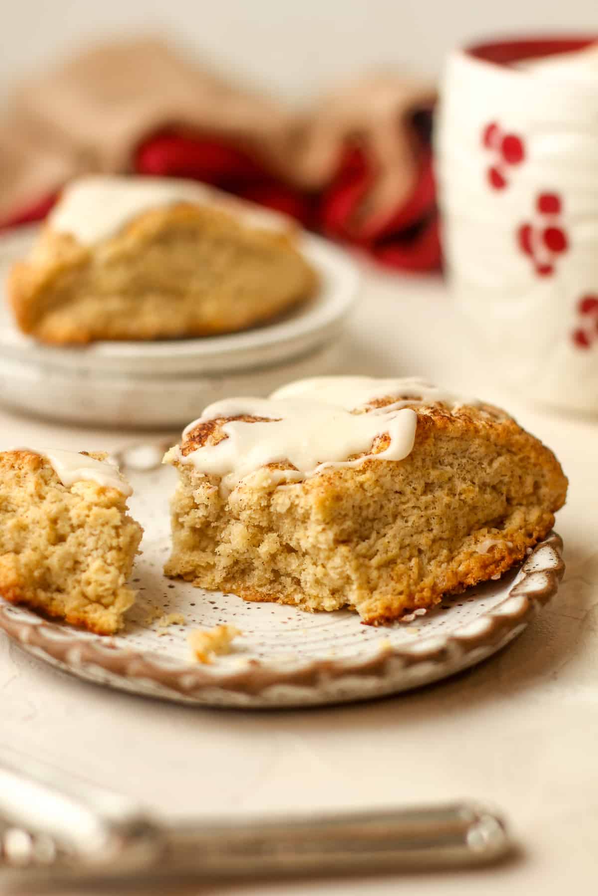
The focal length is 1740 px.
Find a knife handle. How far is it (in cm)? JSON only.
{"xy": [343, 843], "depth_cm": 33.0}
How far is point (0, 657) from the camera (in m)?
0.392
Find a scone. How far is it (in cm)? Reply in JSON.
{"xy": [356, 495], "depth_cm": 39.6}
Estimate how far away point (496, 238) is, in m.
0.524
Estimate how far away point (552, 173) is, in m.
0.500
